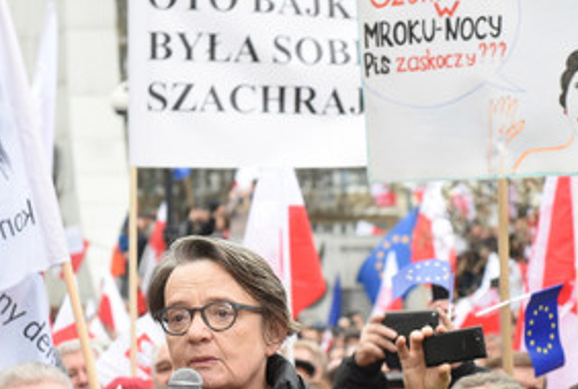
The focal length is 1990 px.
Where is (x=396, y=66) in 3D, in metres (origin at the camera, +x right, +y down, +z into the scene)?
(0.43, -0.51, 7.86)

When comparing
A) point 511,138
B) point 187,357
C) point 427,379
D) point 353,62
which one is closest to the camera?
point 187,357

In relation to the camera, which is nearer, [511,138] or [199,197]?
[511,138]

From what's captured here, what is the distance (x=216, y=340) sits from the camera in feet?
13.8

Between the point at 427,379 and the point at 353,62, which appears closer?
the point at 427,379

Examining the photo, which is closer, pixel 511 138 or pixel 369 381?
pixel 369 381

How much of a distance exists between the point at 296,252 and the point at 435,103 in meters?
4.48

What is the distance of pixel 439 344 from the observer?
5218mm

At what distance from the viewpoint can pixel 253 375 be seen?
13.9 ft

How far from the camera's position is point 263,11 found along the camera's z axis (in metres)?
9.14

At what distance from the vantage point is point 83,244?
19.6 metres

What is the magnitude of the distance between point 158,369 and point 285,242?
2.09m

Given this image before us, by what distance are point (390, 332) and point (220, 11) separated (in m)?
3.70

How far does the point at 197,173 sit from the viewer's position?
2112 inches

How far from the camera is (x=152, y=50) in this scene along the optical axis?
8834 mm

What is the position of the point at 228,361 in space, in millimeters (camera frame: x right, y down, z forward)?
(-128, 352, 4188)

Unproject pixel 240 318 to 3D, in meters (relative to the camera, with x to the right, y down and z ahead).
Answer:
(-0.10, 0.26, 4.24)

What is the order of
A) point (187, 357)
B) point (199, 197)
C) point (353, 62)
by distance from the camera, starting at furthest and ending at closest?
point (199, 197) → point (353, 62) → point (187, 357)

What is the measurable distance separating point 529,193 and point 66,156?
2287cm

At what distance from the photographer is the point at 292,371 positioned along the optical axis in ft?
14.1

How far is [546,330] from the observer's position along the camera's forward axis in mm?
7526

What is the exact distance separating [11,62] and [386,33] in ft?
5.94

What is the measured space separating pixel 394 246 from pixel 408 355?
911 centimetres
